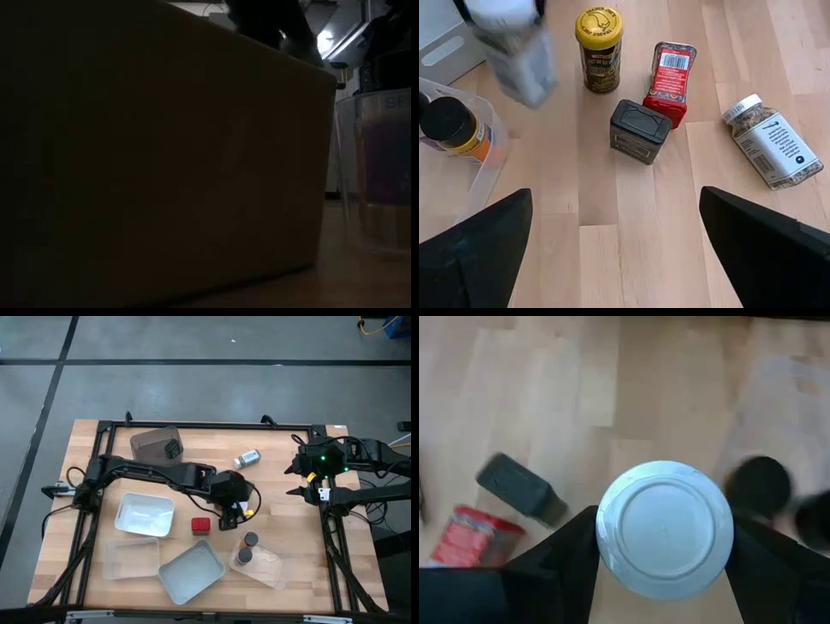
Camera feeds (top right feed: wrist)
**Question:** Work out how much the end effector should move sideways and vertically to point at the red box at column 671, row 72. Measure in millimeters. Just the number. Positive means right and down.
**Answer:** [+81, -32]

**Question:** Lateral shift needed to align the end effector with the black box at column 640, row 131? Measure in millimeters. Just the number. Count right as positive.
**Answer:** +41

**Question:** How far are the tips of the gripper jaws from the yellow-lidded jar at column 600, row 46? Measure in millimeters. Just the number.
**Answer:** 216

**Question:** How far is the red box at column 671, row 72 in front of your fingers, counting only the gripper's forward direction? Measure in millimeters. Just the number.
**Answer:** 223

